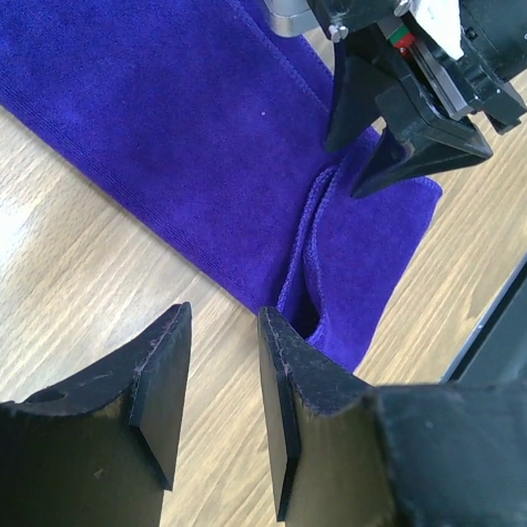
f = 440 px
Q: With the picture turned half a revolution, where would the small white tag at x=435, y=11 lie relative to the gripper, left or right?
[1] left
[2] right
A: 1
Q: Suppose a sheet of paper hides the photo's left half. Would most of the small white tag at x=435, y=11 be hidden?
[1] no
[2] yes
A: 1
